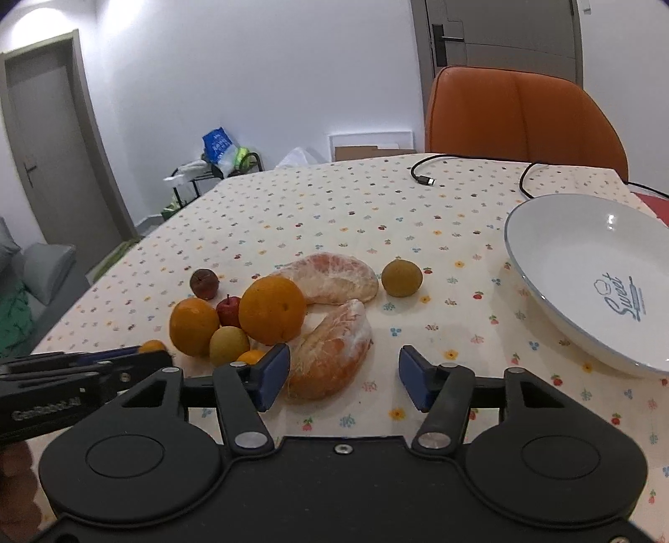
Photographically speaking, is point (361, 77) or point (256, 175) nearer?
point (256, 175)

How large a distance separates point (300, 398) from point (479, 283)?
0.14 m

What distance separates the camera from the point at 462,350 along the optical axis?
0.535 ft

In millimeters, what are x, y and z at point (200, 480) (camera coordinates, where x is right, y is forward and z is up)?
(-25, 41, -35)

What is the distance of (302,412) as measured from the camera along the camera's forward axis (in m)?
0.15

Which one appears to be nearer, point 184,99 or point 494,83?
point 494,83

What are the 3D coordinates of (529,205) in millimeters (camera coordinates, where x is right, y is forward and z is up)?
(151, 216, 58)

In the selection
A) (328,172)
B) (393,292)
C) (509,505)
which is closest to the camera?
(509,505)

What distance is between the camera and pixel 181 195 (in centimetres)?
191.5

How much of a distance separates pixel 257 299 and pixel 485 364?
134mm

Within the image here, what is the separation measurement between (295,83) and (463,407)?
1.77 meters

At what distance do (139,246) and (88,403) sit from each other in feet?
1.07

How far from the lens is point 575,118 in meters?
0.44

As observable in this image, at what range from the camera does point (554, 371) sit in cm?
13.9

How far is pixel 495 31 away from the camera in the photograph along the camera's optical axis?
100.2cm

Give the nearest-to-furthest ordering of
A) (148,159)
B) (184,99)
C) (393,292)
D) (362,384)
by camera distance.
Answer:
(362,384), (393,292), (184,99), (148,159)

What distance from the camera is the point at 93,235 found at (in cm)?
194.2

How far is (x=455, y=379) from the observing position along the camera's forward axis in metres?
0.08

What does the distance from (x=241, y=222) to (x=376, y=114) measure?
138.1 centimetres

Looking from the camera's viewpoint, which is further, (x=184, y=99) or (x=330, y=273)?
(x=184, y=99)

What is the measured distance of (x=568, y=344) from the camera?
0.15 meters

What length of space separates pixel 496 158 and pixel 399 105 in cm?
119.5

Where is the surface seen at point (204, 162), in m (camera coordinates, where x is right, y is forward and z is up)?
(-0.867, 1.712, 0.709)
